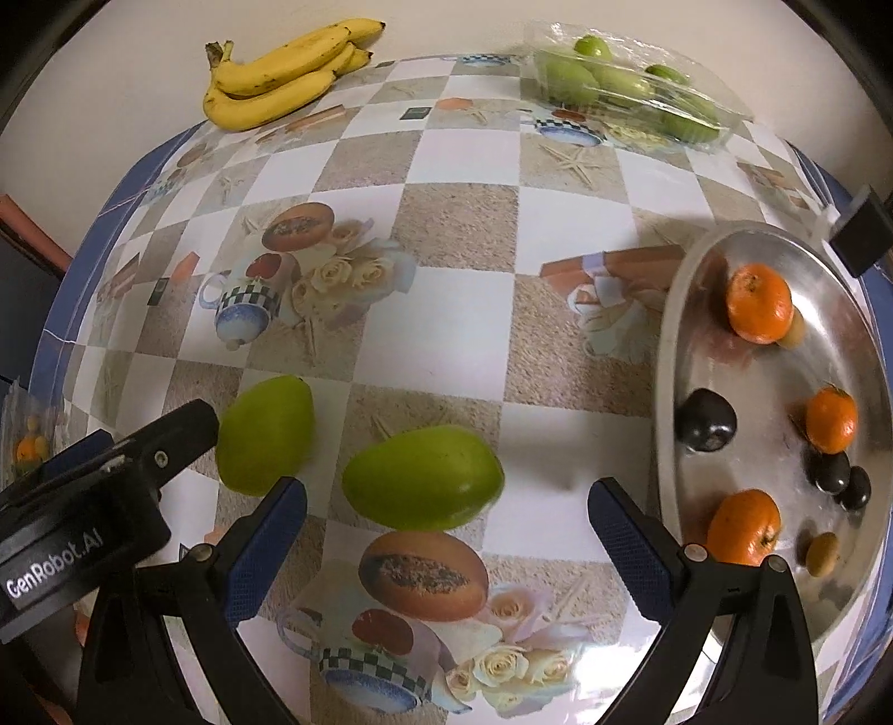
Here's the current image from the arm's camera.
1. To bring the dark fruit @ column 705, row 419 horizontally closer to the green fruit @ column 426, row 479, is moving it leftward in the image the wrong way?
No.
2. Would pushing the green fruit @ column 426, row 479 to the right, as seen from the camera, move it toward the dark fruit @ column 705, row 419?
Yes.
